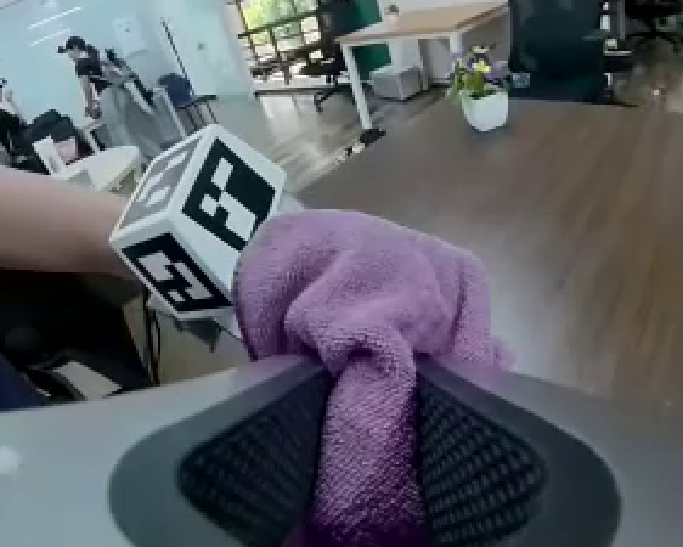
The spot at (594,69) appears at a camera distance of 1316 mm.
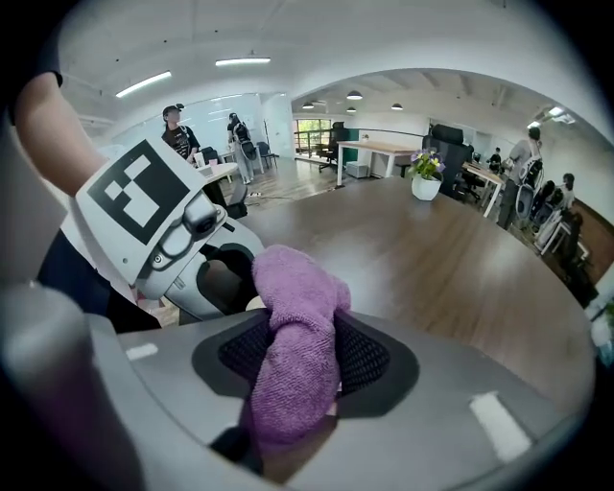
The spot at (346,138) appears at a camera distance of 2817 mm.
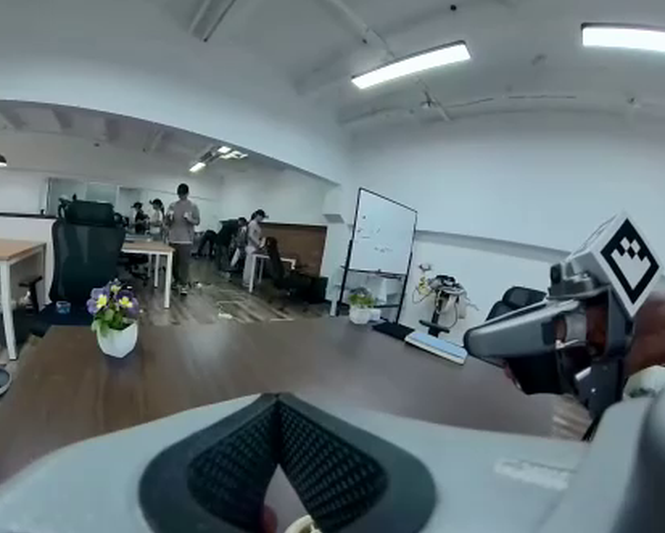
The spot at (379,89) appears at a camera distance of 3006 mm.
